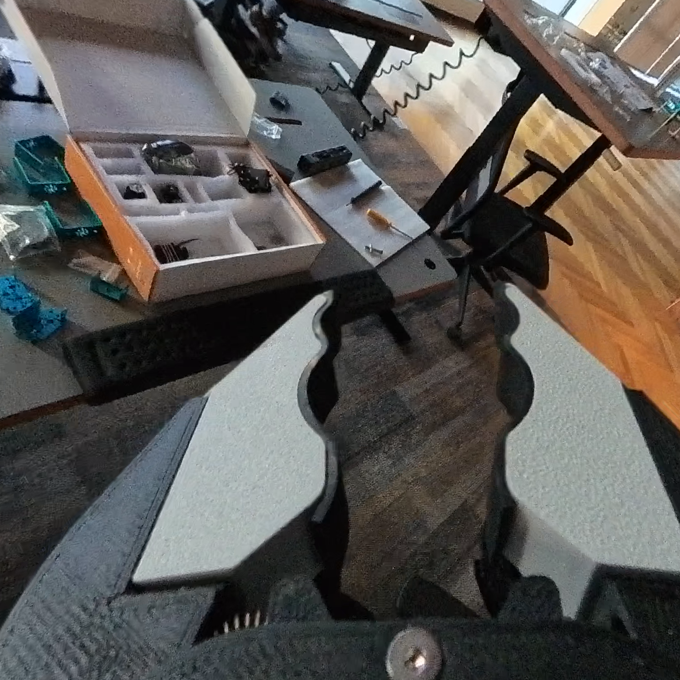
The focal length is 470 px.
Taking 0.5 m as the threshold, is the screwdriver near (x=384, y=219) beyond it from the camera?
yes
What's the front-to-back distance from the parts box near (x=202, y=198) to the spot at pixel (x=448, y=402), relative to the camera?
My estimate is 1.05 m.
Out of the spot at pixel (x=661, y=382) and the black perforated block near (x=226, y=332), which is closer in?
The black perforated block near (x=226, y=332) is closest.
